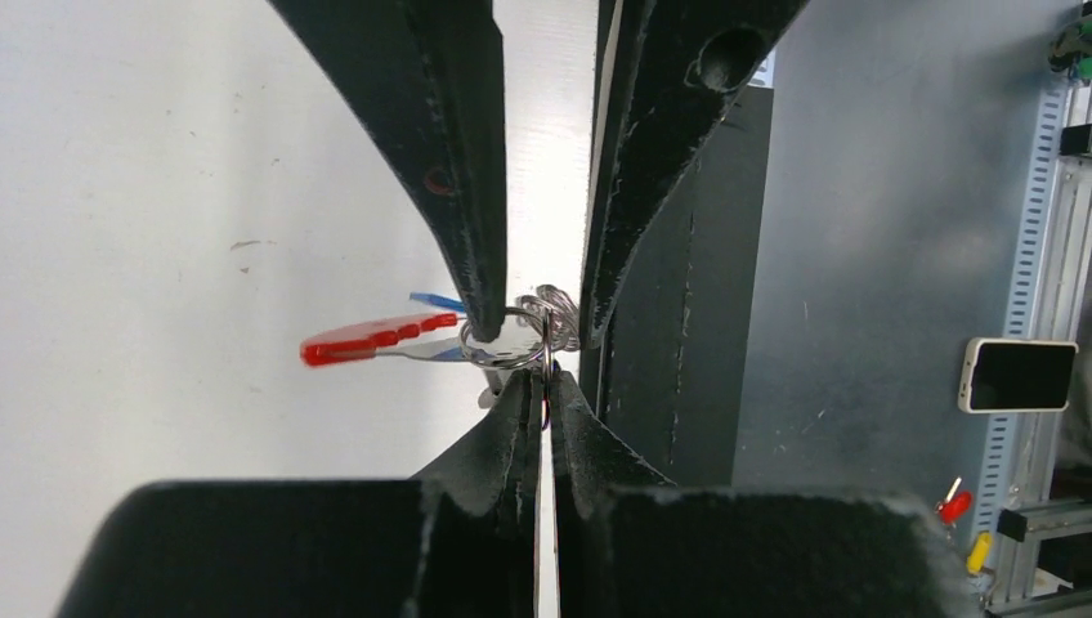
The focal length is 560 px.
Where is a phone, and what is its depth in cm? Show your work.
Location: (1017, 372)
Opposite edges: (1016, 411), (1019, 340)
Size in the image = √((1019 - 1016)² + (411 - 340)²) = 71 px
Actual size ≈ 7.9 cm
Distance = focal length · actual size / size in the image = 560 · 7.9 / 71 = 62.3 cm
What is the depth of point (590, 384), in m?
0.446
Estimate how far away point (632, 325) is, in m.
0.450
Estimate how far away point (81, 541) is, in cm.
34.5
